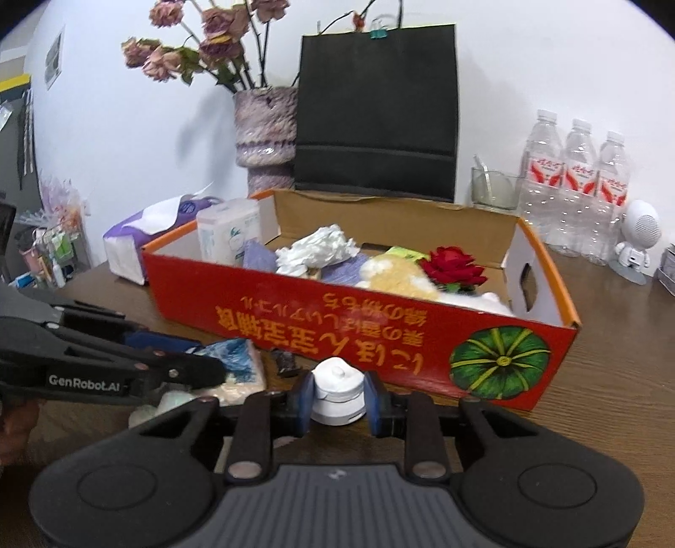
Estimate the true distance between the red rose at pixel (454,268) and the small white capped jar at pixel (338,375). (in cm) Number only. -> 14.5
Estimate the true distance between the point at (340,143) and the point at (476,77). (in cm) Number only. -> 26.0
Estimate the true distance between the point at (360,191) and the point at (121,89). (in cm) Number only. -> 101.7
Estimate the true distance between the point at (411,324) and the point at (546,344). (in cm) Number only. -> 7.7
